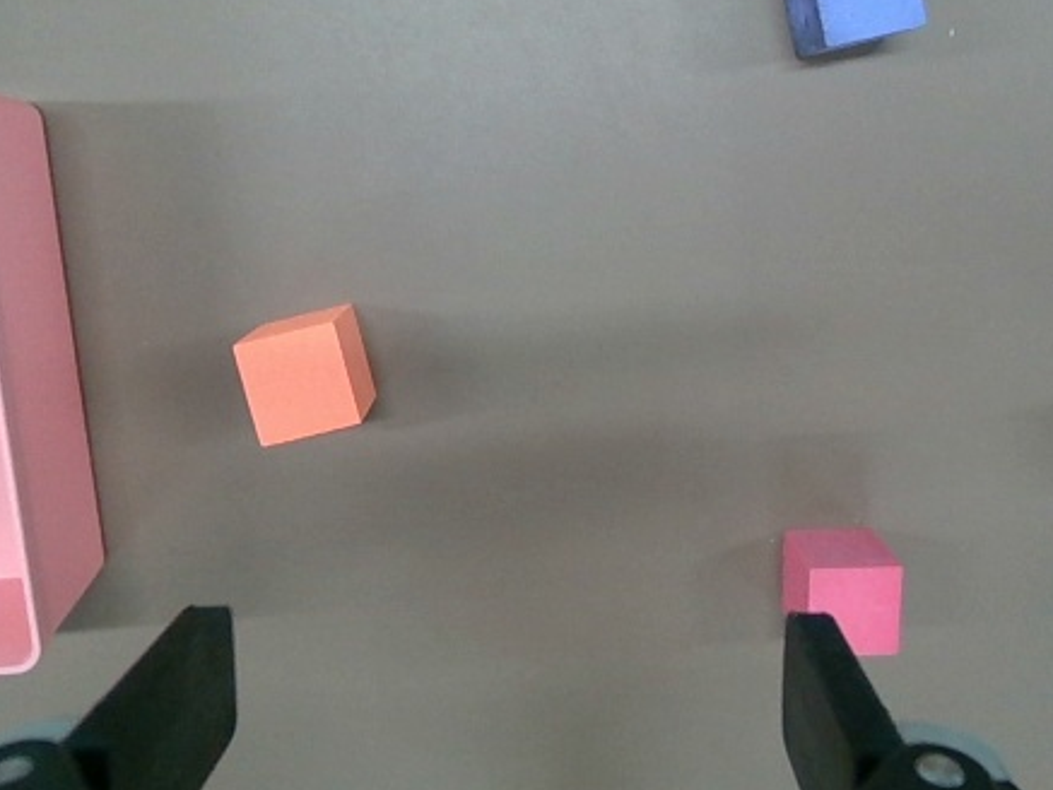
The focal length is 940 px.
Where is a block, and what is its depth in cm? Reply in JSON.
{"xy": [304, 367], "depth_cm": 52.9}
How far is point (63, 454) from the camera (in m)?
0.551
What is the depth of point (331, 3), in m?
0.560
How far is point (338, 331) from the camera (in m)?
0.534
